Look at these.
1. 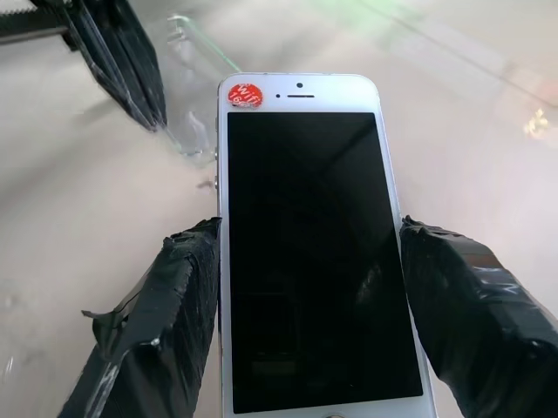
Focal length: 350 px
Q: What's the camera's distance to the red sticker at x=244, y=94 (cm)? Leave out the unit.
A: 11.9
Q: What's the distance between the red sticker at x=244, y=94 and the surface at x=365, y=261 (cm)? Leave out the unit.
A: 6.9
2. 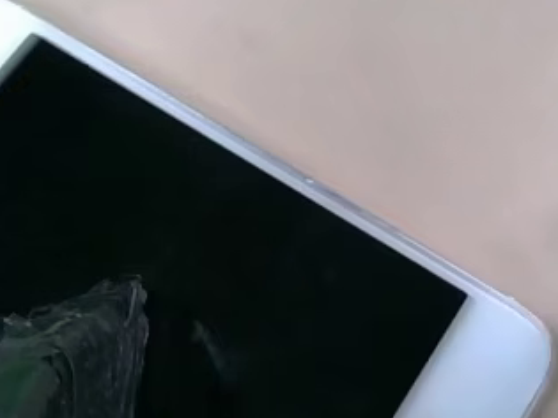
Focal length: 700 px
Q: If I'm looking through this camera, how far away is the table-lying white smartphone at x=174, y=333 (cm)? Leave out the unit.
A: 11.1
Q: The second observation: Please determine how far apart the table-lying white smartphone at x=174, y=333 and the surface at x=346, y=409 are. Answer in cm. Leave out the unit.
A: 3.0
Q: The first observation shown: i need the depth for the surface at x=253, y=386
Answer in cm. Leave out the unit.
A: 8.4
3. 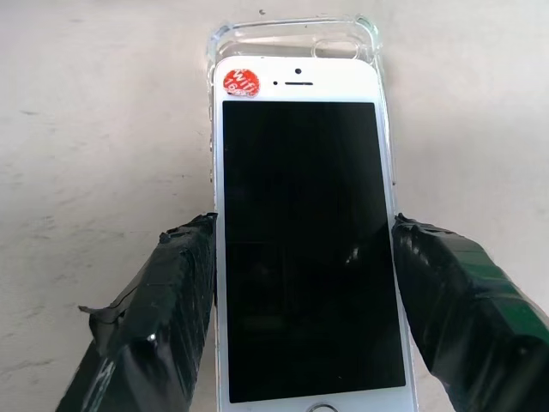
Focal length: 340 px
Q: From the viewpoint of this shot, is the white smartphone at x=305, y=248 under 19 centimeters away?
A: yes
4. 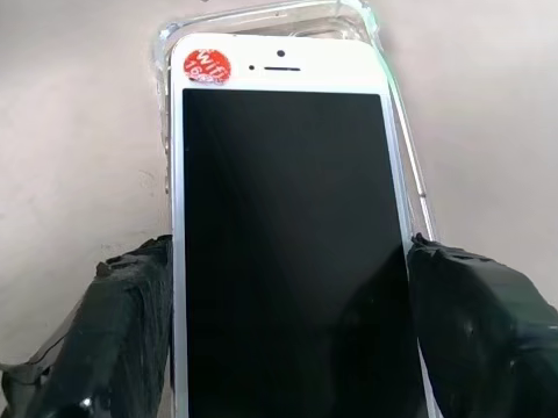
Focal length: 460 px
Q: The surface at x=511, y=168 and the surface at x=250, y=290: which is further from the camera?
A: surface at x=511, y=168
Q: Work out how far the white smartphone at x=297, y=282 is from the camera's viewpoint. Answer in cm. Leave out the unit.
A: 9.7
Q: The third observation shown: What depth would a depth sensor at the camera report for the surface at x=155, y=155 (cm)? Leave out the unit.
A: 11.1
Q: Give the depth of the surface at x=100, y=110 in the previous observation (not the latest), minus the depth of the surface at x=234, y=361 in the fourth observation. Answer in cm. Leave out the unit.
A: 2.2
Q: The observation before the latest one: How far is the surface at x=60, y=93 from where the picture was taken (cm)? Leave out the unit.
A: 11.0
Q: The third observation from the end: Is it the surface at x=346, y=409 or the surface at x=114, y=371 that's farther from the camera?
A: surface at x=346, y=409
